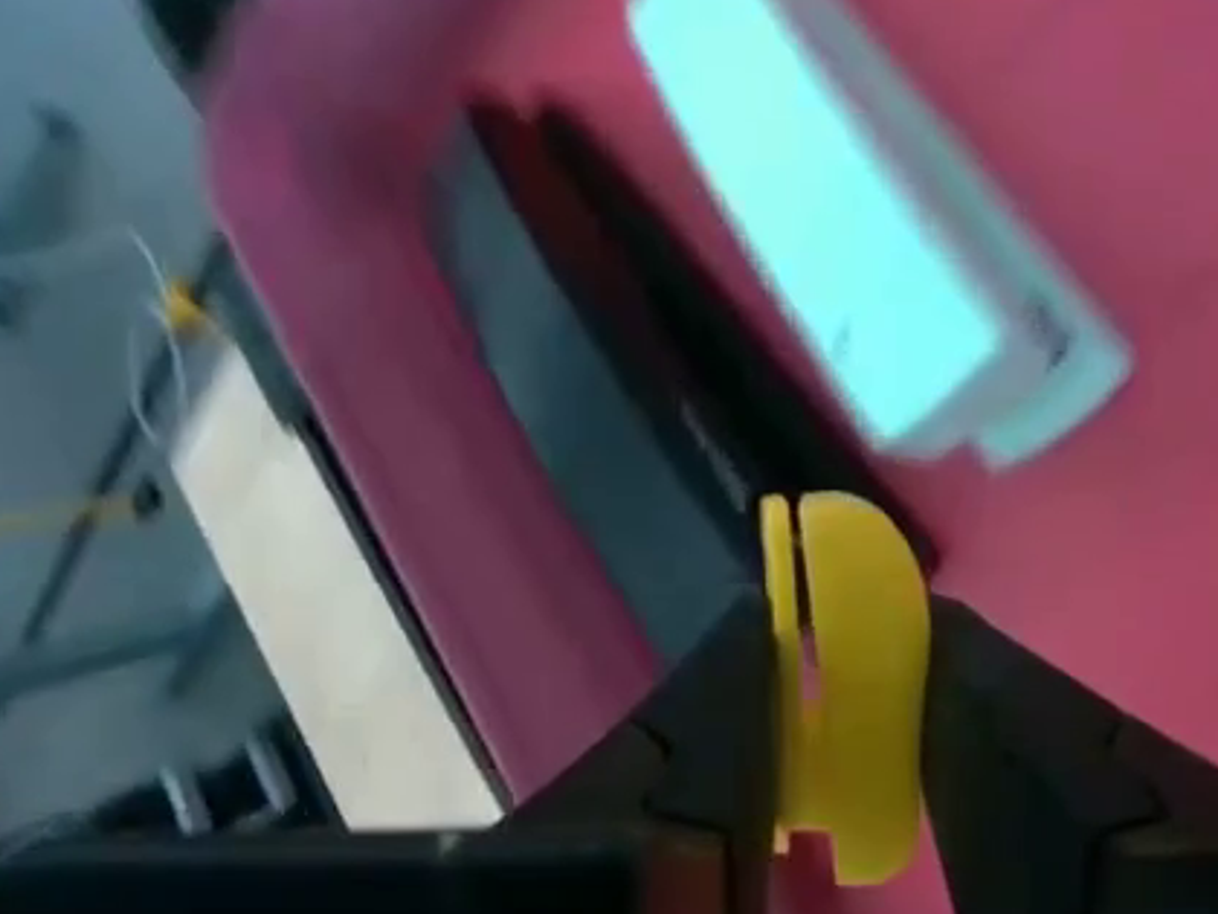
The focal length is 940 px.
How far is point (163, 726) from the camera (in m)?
2.081
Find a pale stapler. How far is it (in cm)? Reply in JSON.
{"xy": [859, 239], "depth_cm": 15.0}
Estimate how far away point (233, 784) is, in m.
1.509
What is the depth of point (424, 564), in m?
0.204
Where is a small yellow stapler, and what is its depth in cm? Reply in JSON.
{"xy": [842, 683], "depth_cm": 9.1}
